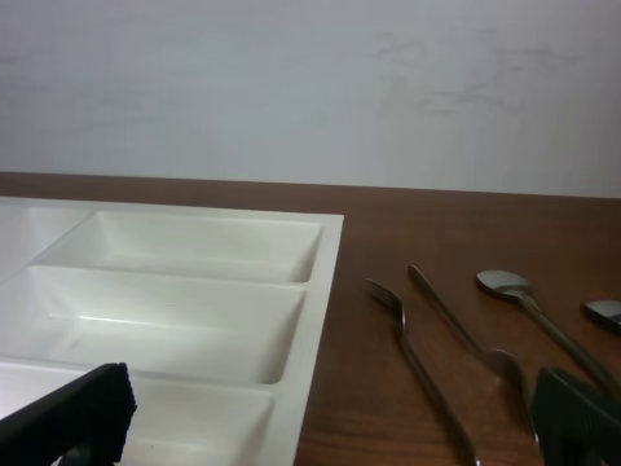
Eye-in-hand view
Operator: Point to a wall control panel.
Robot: can't see any wall control panel
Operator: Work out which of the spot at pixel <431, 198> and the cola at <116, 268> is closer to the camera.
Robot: not found
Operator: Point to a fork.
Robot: <421, 369>
